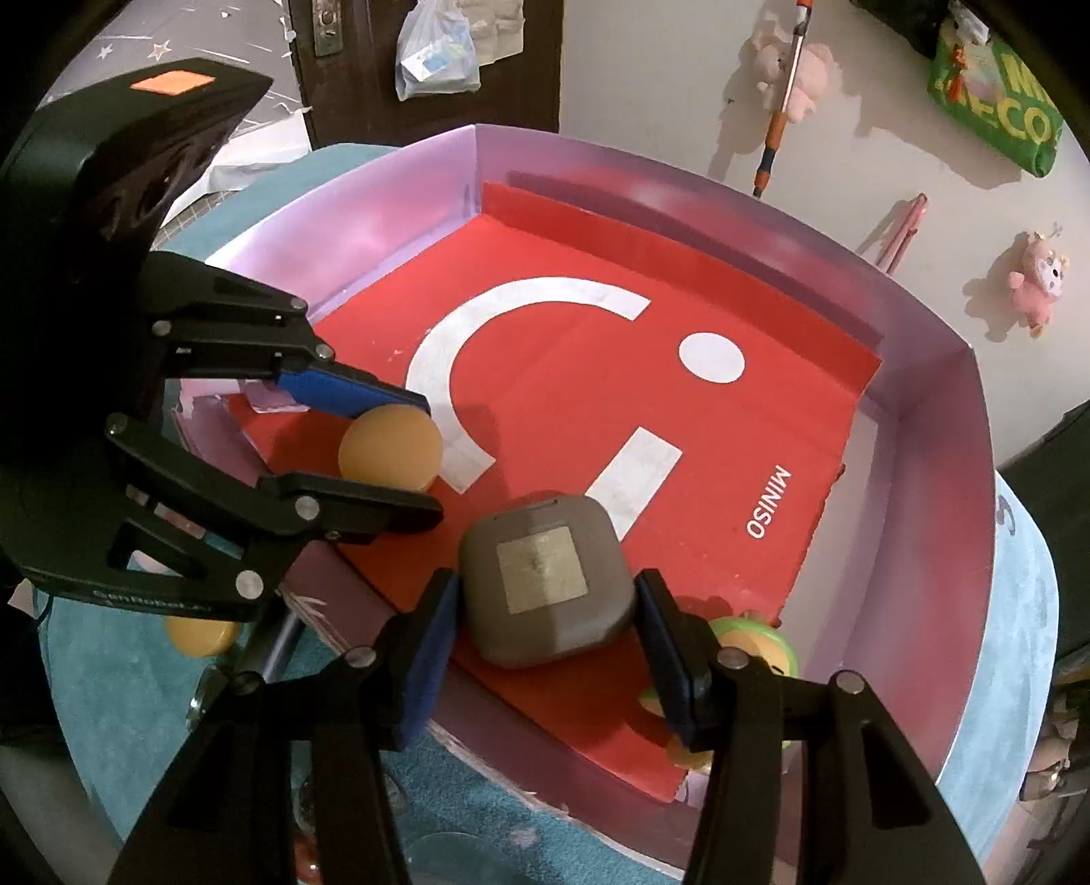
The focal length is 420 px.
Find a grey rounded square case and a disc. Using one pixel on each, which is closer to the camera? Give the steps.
Grey rounded square case: pixel (549, 579), depth ≈ 11.2 cm
Disc: pixel (390, 451), depth ≈ 13.5 cm
Depths: 11.2 < 13.5
Closer: grey rounded square case
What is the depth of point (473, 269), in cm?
21.3
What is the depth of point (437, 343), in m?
0.187
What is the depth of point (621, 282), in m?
0.205
